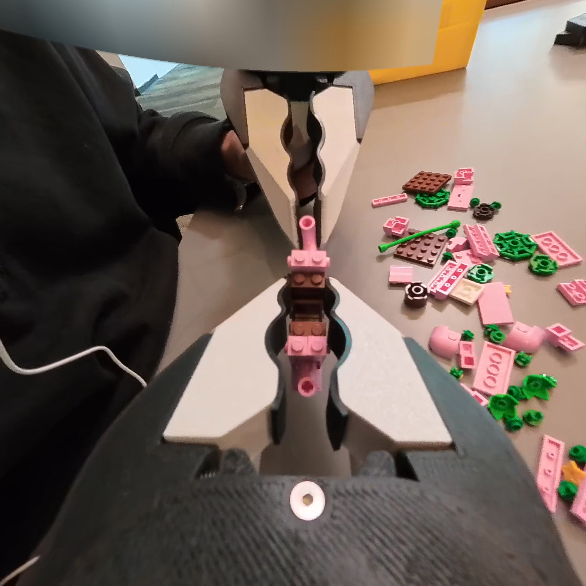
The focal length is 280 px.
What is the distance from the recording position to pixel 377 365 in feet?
0.264

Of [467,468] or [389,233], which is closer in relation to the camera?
[467,468]

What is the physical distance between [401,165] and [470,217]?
0.342ft

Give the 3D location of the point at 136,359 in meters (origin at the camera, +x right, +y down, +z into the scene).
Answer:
(-0.110, 0.048, 0.208)

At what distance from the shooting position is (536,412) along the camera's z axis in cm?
13.4

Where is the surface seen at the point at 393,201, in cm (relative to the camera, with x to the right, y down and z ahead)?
(9.6, -8.6, 26.5)

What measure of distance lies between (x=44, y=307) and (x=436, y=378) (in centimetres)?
22.3

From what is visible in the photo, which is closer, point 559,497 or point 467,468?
point 467,468

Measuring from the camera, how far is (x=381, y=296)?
0.207 metres

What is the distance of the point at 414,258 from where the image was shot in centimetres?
21.7

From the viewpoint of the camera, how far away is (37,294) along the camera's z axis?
18.7 cm

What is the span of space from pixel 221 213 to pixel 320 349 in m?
0.257

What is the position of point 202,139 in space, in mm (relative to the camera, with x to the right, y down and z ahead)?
(-90, -157, 303)

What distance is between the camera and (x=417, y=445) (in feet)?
0.197

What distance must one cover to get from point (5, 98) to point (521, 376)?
34.7cm

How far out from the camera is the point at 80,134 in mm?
233

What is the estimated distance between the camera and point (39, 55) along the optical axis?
0.694 feet

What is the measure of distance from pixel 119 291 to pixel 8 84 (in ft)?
0.459

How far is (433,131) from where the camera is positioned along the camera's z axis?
326mm

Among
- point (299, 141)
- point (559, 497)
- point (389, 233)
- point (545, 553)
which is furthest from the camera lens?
point (389, 233)

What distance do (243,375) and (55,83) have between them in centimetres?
27.0

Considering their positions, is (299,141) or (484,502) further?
(299,141)

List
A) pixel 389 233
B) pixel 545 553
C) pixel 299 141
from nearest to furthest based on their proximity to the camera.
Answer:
pixel 545 553, pixel 299 141, pixel 389 233
